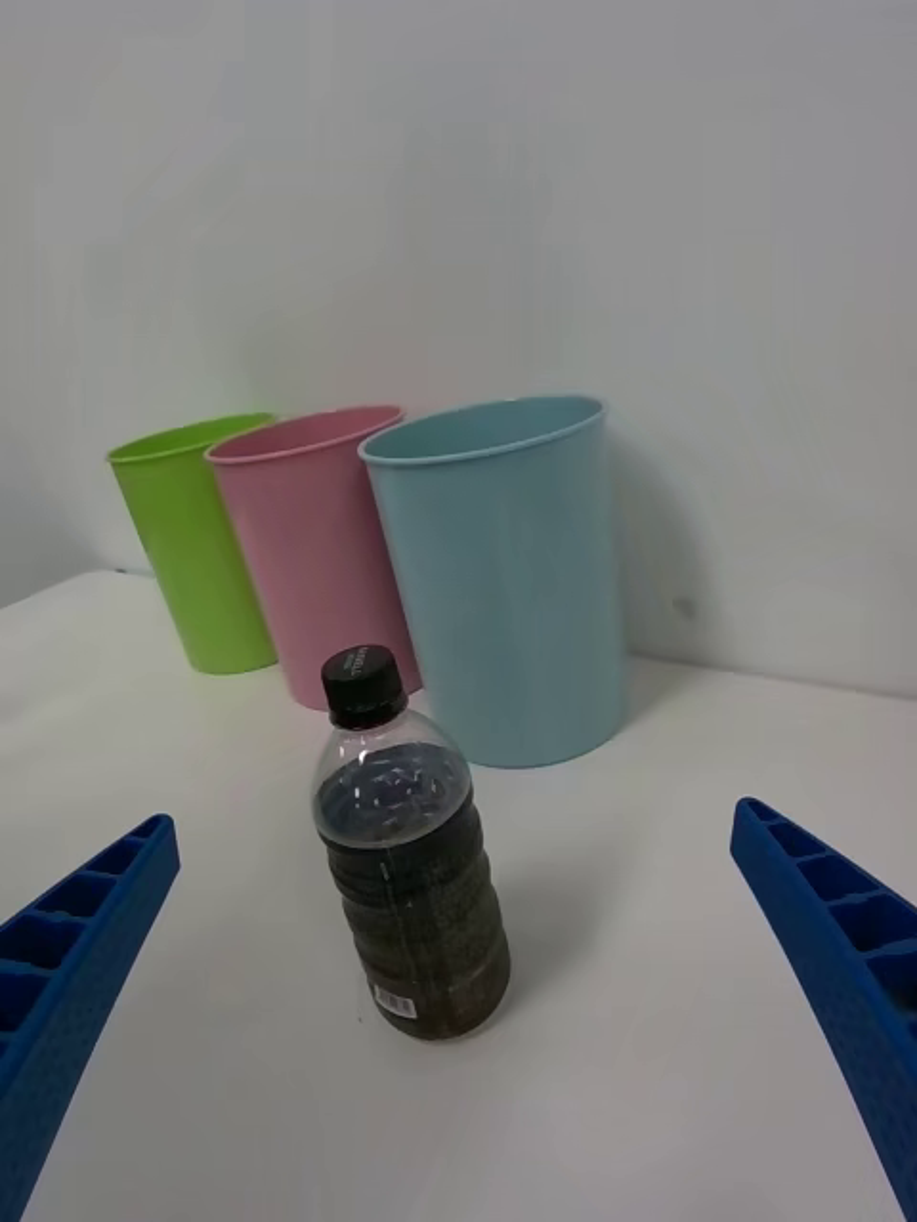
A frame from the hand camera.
width of the light blue bin at (x=505, y=558) in scene	14.5 centimeters
point-to-point distance the light blue bin at (x=505, y=558)–the bottle at (x=396, y=816)	20.3 centimeters
width of the bottle at (x=396, y=816)	6.5 centimeters
the light blue bin at (x=505, y=558) span	27.1 centimeters
